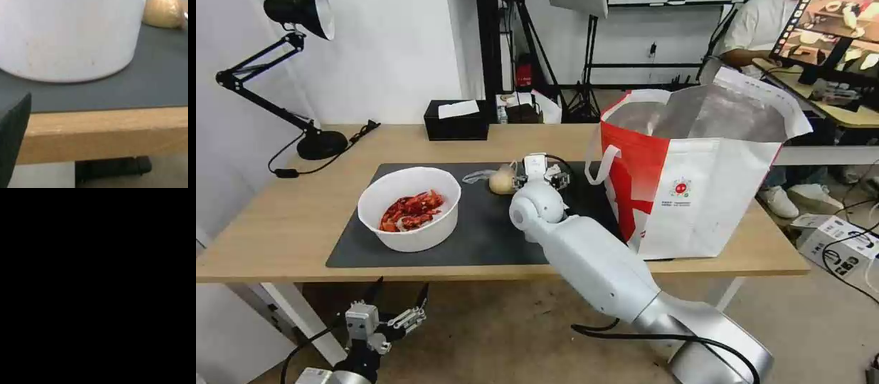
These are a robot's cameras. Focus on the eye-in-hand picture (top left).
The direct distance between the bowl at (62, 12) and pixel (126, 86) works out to 86 mm.
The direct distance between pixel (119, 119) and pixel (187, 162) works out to 1326 mm.
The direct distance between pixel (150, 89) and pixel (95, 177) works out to 1049 mm.
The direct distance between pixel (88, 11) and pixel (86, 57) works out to 34 mm.
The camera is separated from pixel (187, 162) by 1344 mm.
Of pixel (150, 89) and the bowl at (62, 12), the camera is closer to the bowl at (62, 12).
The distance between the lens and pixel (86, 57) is 210 mm.
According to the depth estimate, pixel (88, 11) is 189 mm from the camera.
